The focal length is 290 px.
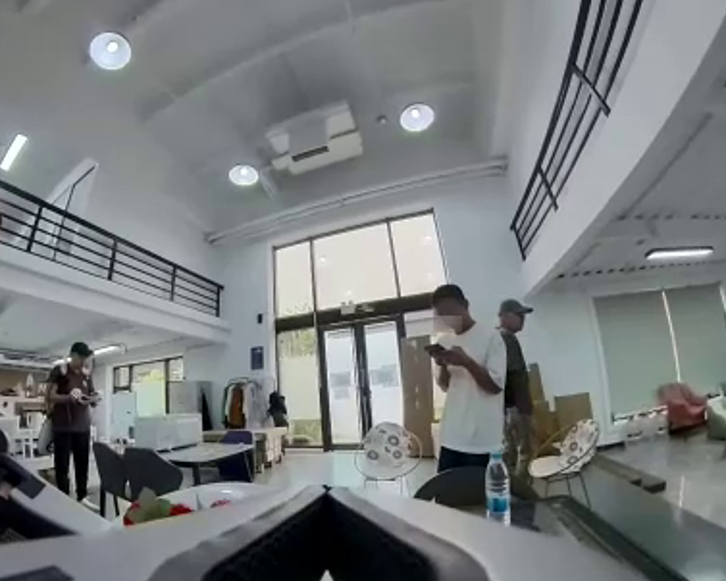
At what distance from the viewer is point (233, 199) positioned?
6.005m

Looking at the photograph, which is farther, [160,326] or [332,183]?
[332,183]

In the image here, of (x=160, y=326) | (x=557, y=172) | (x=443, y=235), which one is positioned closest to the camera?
(x=557, y=172)

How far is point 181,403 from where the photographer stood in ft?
14.913

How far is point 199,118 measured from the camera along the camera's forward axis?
4149mm

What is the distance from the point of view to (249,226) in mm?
5511

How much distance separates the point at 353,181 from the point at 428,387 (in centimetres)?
389.8

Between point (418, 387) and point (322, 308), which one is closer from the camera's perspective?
point (418, 387)

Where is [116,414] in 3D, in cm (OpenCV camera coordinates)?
(-594.7, 280.5, 515.3)

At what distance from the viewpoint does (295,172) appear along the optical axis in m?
5.033

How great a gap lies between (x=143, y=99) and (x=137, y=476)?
513.7 cm

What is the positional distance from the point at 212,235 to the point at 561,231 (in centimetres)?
588.9

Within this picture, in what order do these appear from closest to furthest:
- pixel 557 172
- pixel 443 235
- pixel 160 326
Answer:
pixel 557 172 → pixel 160 326 → pixel 443 235

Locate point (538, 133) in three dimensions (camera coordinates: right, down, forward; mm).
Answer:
(2194, -2015, 3310)

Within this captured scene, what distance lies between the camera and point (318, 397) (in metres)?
4.820

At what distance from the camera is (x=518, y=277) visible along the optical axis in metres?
4.479

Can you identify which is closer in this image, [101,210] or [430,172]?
[101,210]

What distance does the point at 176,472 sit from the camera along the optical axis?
3.931 feet

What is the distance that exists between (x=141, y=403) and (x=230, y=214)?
16.219 feet

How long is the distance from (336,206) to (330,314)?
2008 mm

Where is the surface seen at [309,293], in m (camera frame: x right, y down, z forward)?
(-1.016, 0.044, 5.460)

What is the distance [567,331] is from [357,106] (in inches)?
191.28

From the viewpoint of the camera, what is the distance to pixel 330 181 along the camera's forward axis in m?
5.565
